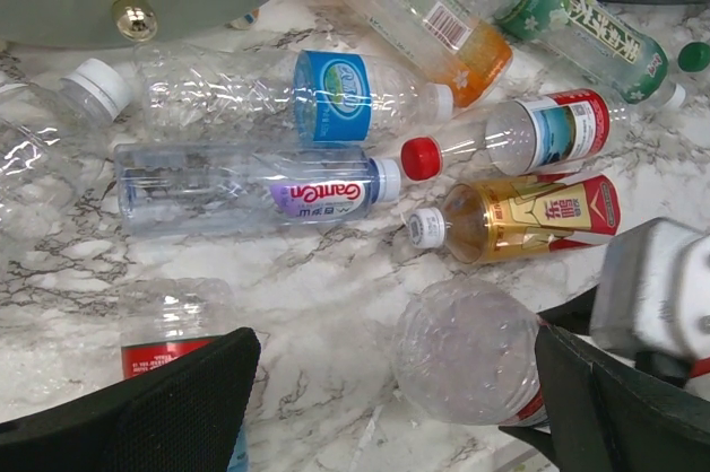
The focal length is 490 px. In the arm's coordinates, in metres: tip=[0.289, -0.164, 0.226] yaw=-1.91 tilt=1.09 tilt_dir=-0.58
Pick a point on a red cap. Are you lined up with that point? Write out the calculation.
Red cap: at (420, 149)
Where the gripper would land if lowered vertically: (275, 349)
Offset right in the picture ≈ 0.092 m
Offset up in the picture ≈ 0.148 m
Picture right, in the arm's axes = (cos(yaw), sin(yaw)) = (cos(-1.91), sin(-1.91)) = (-0.333, -0.943)
Picture up, in the arm's axes = (-sin(yaw), cos(yaw)) = (0.943, -0.333)
Move = offset right · picture right + offset up · picture up = 0.092 · (-0.333, -0.943) + 0.148 · (0.943, -0.333) = (0.109, -0.136) m
New position = tip + move = (0.289, -0.164) + (0.109, -0.136) = (0.398, -0.300) m
Distance to move = √(0.109² + (-0.136)²) = 0.174 m
Lined up (within 0.02 m)? 0.174 ≥ 0.02, so no
